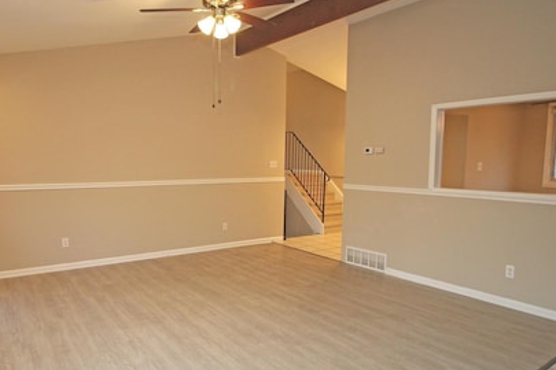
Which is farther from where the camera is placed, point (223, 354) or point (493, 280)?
point (493, 280)

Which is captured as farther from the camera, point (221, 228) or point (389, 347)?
point (221, 228)

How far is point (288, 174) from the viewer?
8079 mm

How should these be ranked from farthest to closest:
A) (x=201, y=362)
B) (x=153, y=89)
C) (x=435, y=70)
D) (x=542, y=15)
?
(x=153, y=89) → (x=435, y=70) → (x=542, y=15) → (x=201, y=362)

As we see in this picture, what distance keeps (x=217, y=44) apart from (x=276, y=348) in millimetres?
4557

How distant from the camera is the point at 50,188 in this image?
15.7 feet

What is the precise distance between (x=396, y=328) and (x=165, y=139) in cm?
380

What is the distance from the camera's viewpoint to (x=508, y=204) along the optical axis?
4126mm

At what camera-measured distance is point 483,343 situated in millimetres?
3307

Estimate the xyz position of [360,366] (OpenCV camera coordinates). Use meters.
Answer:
(0.55, 1.24, 2.83)

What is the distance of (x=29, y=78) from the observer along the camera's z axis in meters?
4.59

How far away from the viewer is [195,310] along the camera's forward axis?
12.3 ft

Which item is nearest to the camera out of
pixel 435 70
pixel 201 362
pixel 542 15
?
pixel 201 362

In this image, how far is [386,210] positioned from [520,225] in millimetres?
1422

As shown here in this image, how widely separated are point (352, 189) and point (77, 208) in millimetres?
3503

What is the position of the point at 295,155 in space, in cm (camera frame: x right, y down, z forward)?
(36, -64, 944)

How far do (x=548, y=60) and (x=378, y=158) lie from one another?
6.15 feet

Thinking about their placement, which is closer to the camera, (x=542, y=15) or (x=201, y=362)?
(x=201, y=362)

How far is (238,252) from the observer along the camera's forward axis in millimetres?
6081

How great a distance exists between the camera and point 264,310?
150 inches

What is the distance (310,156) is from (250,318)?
603cm

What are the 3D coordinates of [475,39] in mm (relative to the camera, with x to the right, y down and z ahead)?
(1841, -1369, 4297)

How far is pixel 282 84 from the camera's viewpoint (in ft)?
22.5
